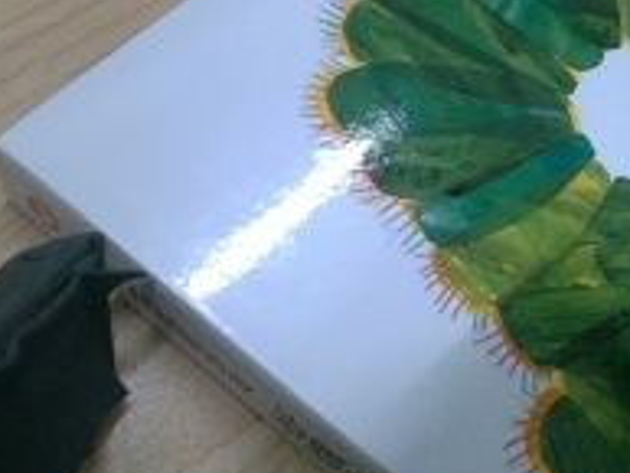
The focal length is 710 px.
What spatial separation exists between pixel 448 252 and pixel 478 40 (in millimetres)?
43

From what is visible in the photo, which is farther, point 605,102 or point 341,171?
point 605,102

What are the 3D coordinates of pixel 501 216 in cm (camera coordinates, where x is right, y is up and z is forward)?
(2.6, 0.3, 10.1)

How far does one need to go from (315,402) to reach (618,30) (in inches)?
3.77

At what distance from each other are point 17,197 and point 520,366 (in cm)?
7.6

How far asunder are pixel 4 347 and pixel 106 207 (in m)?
0.026

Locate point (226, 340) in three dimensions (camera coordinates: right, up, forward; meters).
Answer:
(-0.011, -0.013, 0.085)

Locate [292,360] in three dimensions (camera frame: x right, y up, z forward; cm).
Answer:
(-0.3, -1.5, 8.5)

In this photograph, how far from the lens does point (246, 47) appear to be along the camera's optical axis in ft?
0.340

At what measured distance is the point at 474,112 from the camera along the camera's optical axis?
109 mm

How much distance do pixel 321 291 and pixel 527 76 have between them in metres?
0.055

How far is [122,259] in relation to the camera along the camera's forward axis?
0.088 m

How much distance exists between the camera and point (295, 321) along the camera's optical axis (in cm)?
8.8

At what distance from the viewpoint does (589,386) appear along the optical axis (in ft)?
0.305

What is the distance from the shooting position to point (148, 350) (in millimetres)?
106

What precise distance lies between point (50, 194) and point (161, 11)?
6.4 cm

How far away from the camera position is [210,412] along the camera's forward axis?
0.341 ft

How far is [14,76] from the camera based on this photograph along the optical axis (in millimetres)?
124

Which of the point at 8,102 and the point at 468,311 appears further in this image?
the point at 8,102

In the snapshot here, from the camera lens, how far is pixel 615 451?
3.54 inches

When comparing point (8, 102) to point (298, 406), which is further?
point (8, 102)
